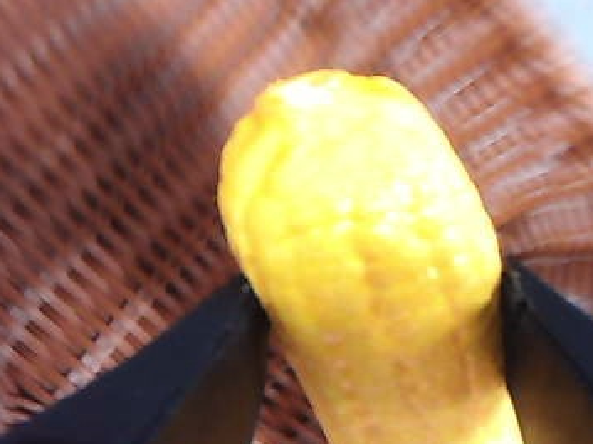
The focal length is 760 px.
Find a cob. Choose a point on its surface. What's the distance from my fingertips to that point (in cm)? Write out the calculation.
Where the fingertips would meet: pixel (385, 286), depth: about 13.3 cm
Cob: pixel (365, 234), depth: about 11.5 cm
Ahead = object depth - fingertip depth = 11.5 - 13.3 = -1.8 cm
Right of the fingertips: about -0.3 cm
Down from the fingertips: about -1.1 cm
Distance = sqrt(ahead^2 + right^2 + down^2) = sqrt((-1.8)^2 + (-0.3)^2 + (-1.1)^2) = 2.1 cm
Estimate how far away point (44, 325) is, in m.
0.221
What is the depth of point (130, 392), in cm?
9.9
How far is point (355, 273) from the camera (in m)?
0.117
